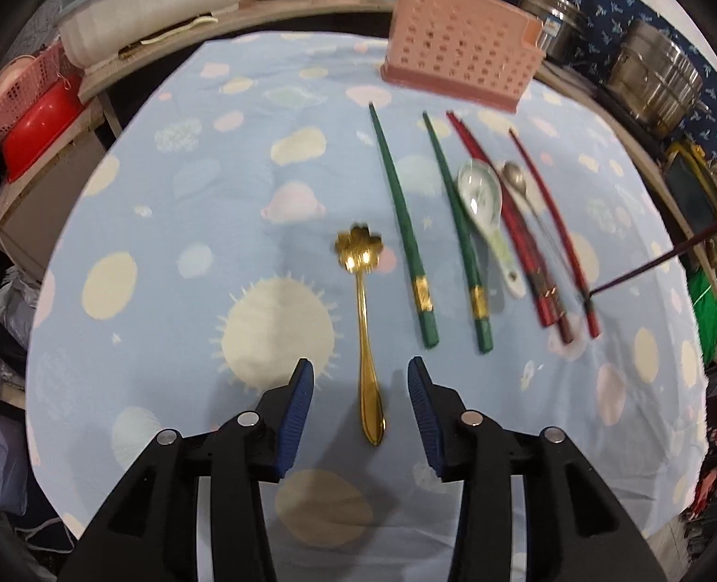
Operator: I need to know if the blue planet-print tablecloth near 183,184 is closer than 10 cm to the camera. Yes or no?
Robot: No
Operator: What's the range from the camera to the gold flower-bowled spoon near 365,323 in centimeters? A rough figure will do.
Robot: The depth is 15 cm.
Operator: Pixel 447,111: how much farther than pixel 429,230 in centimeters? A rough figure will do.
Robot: About 7 cm.
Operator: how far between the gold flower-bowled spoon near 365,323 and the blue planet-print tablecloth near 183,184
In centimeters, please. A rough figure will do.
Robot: 18 cm or so.
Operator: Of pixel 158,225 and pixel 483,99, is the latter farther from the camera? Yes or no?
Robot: Yes
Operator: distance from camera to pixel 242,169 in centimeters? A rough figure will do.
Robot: Estimated at 19 cm.
